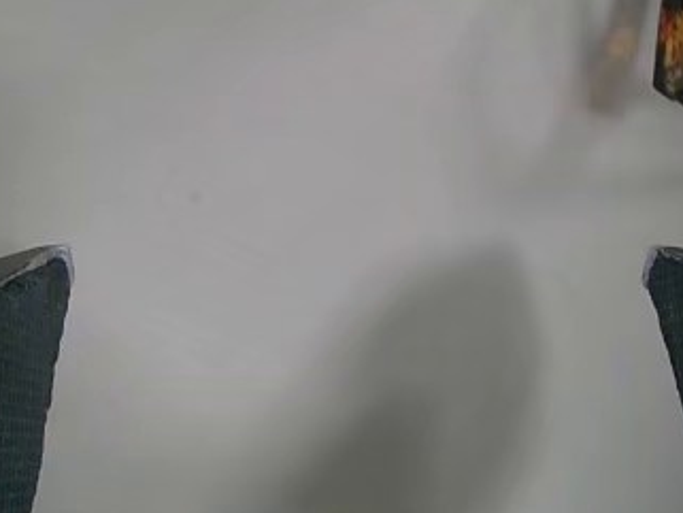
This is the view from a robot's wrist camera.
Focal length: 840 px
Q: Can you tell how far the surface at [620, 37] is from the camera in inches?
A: 5.2 inches
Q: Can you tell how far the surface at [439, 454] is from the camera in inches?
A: 4.4 inches
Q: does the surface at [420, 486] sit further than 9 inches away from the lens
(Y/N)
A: N
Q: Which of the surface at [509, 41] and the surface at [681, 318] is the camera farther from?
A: The surface at [509, 41]
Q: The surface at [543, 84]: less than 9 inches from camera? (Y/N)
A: Y
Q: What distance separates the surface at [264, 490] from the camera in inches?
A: 4.3 inches
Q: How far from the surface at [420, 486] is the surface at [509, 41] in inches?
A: 2.6 inches
